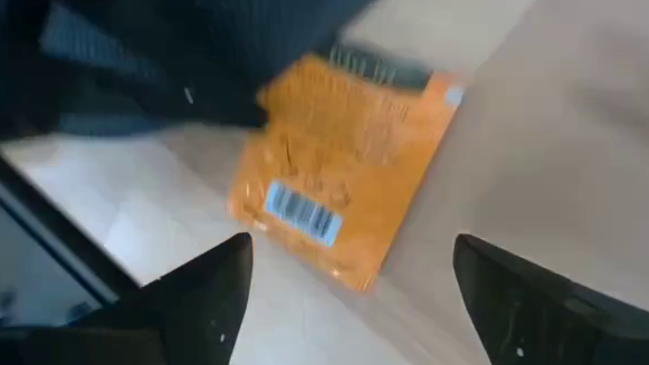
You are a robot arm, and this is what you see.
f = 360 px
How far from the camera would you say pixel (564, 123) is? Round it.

About 10 cm

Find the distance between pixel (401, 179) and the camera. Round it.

About 12 cm

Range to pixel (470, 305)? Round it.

About 9 cm

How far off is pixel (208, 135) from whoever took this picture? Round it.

About 14 cm

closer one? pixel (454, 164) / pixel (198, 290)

Pixel (198, 290)

